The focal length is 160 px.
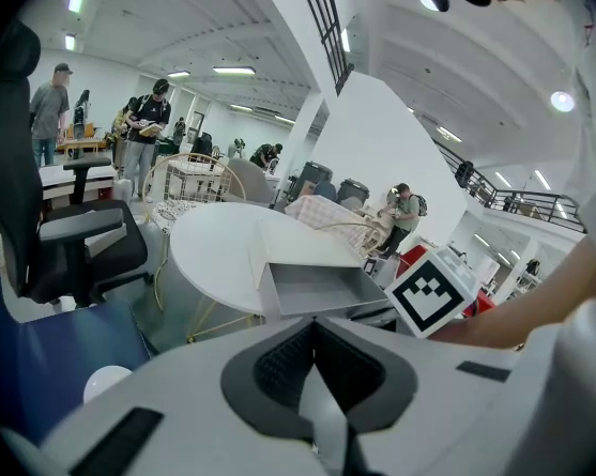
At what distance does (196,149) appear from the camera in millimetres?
3121

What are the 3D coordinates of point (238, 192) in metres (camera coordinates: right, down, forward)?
(-0.442, -0.336, 1.141)

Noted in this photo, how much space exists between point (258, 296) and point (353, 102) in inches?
177.67

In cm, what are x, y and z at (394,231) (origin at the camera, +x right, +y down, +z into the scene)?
(208.8, -14.4, 315.7)

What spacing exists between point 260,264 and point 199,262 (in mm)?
123

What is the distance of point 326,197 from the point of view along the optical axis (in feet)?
8.927

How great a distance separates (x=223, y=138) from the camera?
5687mm

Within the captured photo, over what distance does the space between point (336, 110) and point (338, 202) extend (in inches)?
93.24

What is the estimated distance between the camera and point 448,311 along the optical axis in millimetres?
103

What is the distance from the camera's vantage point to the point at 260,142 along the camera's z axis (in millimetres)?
5430

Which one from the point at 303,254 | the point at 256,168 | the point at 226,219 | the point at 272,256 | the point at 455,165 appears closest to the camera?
the point at 272,256

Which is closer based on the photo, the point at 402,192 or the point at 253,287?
the point at 253,287

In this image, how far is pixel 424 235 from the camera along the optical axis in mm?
3247

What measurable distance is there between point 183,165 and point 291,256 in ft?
6.371

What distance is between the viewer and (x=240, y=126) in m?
5.461

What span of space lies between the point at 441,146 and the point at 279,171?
540.7cm

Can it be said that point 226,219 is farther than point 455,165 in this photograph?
No

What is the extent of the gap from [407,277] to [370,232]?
3.630 meters

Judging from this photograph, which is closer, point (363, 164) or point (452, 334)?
point (452, 334)

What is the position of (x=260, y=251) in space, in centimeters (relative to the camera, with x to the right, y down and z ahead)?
(-7.0, 2.6, 30.0)

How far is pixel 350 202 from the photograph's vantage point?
2.806m

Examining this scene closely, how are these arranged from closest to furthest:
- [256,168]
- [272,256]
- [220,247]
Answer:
[272,256] → [220,247] → [256,168]

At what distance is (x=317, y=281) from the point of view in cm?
36.1
